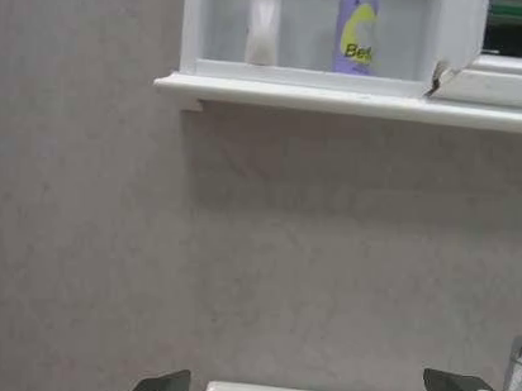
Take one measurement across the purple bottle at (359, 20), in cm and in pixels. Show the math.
Actual size ≈ 3.9 cm
Opposite edges: (339, 18), (374, 22)
Size in pixels = √((374 − 339)² + (22 − 18)²) = 35 px
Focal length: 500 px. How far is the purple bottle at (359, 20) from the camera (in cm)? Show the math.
Depth = focal length × actual size ÷ size in pixels = 500 × 3.9 ÷ 35 = 55.7 cm
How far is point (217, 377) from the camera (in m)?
0.697
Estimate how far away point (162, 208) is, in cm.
66.7
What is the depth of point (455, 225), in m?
0.661
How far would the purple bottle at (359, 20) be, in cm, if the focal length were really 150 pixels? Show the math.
Depth = focal length × actual size ÷ size in pixels = 150 × 3.9 ÷ 35 = 16.7 cm
